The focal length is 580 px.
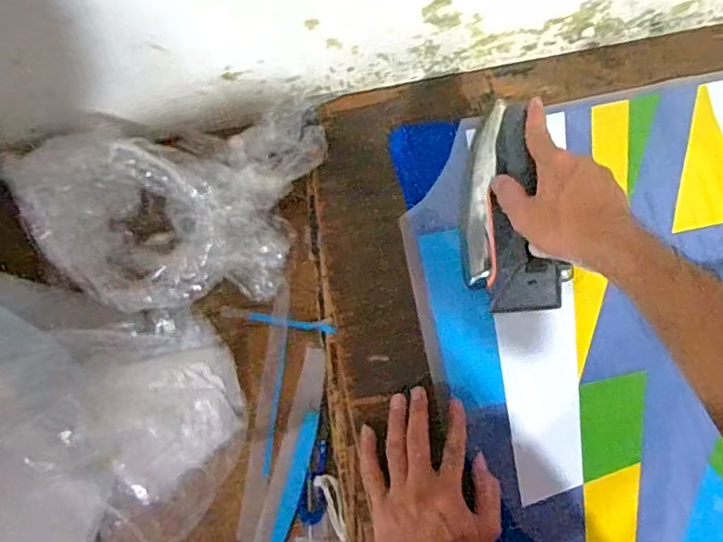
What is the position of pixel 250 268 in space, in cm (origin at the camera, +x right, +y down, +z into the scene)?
(-11.1, -0.2, 61.6)

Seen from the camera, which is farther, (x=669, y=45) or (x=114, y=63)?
(x=669, y=45)

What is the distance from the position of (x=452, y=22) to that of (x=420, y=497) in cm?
43.5

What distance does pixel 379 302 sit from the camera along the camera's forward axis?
0.58 meters

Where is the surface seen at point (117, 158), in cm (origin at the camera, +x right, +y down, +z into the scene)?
(-20.3, -9.5, 52.6)

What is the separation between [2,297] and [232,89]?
29.6 cm

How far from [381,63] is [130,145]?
0.25 metres

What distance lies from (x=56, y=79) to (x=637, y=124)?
570 millimetres

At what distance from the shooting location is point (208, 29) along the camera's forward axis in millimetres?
532

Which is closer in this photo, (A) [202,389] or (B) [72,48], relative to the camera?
(B) [72,48]

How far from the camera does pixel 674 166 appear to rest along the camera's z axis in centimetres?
57.6

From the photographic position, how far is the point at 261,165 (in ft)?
2.05

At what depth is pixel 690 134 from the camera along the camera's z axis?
0.58 m

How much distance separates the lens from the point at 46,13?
499mm

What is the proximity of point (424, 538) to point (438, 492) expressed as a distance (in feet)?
0.13

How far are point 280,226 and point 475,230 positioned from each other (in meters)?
0.20

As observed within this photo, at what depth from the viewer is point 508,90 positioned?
0.61 metres

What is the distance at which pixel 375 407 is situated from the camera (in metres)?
0.55

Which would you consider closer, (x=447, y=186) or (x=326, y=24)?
(x=326, y=24)

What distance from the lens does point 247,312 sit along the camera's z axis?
0.62 m

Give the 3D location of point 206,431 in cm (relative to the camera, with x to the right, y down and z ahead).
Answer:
(-14.8, 15.7, 58.5)
